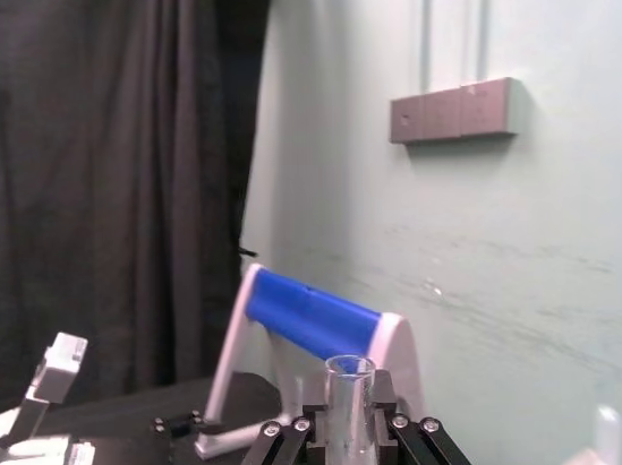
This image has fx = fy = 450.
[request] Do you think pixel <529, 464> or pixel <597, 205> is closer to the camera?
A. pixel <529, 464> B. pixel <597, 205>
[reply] B
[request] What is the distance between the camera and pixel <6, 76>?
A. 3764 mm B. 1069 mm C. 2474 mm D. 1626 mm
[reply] B
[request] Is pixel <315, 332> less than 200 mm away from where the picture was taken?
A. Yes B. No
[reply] B
